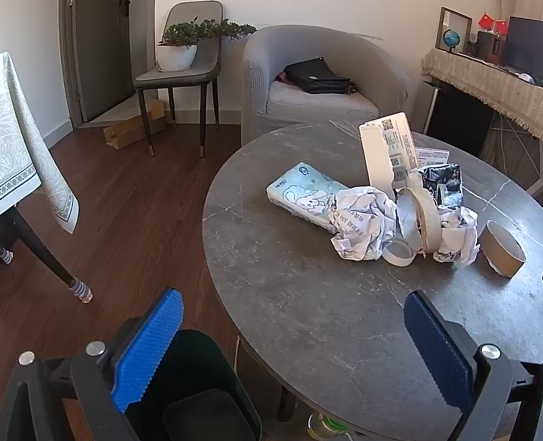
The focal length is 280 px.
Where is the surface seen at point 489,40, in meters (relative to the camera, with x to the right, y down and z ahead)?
(1.293, -1.086, 1.013)

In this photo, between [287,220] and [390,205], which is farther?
[287,220]

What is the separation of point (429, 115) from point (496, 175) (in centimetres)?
123.2

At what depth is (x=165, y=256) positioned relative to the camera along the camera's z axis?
880 mm

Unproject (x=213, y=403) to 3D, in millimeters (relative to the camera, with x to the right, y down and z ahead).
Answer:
(-138, 412, 524)

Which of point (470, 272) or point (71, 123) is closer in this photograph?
point (470, 272)

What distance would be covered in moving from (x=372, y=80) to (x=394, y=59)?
159 millimetres

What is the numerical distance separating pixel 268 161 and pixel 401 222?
16.9 centimetres

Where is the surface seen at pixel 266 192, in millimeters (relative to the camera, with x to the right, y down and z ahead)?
(-5, -28, 275)

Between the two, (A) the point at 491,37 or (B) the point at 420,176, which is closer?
(B) the point at 420,176

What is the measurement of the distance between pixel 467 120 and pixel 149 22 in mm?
2054

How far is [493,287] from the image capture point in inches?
7.20

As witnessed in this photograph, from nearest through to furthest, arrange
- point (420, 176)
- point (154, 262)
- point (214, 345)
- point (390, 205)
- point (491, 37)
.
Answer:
point (390, 205), point (420, 176), point (214, 345), point (154, 262), point (491, 37)

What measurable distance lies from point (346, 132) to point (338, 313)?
314 millimetres

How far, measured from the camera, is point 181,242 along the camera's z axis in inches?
36.52

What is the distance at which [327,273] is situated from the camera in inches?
7.85

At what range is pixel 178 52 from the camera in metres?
1.139

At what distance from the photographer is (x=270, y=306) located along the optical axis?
17.7cm

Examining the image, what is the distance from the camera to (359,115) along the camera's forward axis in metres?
1.053

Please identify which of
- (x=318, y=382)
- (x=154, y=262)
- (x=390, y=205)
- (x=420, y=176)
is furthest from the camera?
(x=154, y=262)

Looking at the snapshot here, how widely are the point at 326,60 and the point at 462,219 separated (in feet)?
4.735

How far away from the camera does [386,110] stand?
1.042 m

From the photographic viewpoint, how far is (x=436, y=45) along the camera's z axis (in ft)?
4.116
